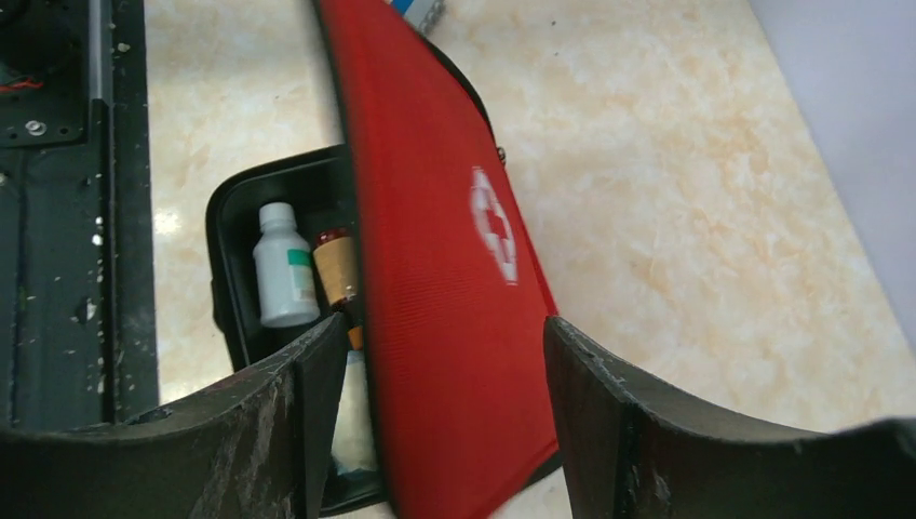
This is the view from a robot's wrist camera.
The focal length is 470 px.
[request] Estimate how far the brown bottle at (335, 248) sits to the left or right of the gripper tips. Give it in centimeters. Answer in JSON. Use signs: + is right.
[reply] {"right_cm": -9.6}
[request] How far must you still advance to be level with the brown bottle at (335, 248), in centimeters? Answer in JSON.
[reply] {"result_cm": 17.5}
